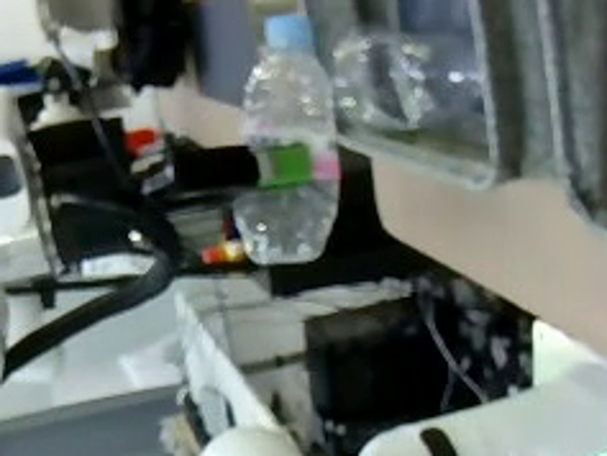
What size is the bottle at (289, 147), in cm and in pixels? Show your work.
Physical span: about 14.2 cm
Edges: (282, 261), (296, 49)
Apparent span = sqrt((296 - 282)^2 + (261 - 49)^2) = 212 px
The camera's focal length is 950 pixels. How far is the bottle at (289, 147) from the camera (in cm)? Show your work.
Distance from the camera = focal length * physical span / apparent span = 950 * 14.2 / 212 = 63.6 cm
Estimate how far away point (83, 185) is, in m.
0.59
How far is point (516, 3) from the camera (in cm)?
51.9
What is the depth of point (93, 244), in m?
0.59
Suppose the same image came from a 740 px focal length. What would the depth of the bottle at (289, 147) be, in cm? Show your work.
Distance from the camera = focal length * physical span / apparent span = 740 * 14.2 / 212 = 49.6 cm
